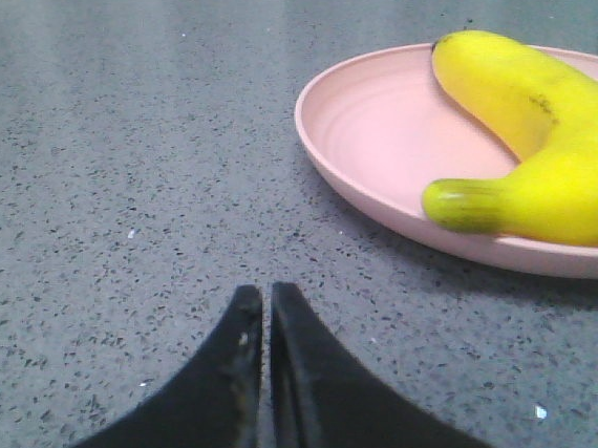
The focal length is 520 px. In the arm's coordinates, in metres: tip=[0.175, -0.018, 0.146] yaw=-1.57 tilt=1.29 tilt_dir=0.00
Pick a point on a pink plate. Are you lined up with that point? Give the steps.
Pink plate: pixel (382, 133)
Going straight down, the gripper lands at: (255, 445)
Error right in the image ≈ 0.068 m
Error up in the image ≈ 0.173 m
Image right, in the arm's axes = (cos(yaw), sin(yaw)) = (cos(-1.57), sin(-1.57)) = (0.001, -1.000)
Image up, in the arm's axes = (-sin(yaw), cos(yaw)) = (1.000, 0.001)
Move = error right × image right + error up × image up = 0.068 × (0.001, -1.000) + 0.173 × (1.000, 0.001) = (0.173, -0.068) m
Target = tip + move = (0.175, -0.018) + (0.173, -0.068) = (0.348, -0.086) m
Distance to move = √(0.173² + (-0.068)²) = 0.186 m
Lined up (within 0.02 m)? 0.186 ≥ 0.02, so no
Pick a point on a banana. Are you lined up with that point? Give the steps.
Banana: pixel (527, 94)
Going straight down, the gripper lands at: (255, 445)
Error right in the image ≈ 0.119 m
Error up in the image ≈ 0.141 m
Image right, in the arm's axes = (cos(yaw), sin(yaw)) = (cos(-1.57), sin(-1.57)) = (0.001, -1.000)
Image up, in the arm's axes = (-sin(yaw), cos(yaw)) = (1.000, 0.001)
Move = error right × image right + error up × image up = 0.119 × (0.001, -1.000) + 0.141 × (1.000, 0.001) = (0.141, -0.119) m
Target = tip + move = (0.175, -0.018) + (0.141, -0.119) = (0.316, -0.137) m
Distance to move = √(0.141² + (-0.119)²) = 0.185 m
Lined up (within 0.02 m)? 0.185 ≥ 0.02, so no
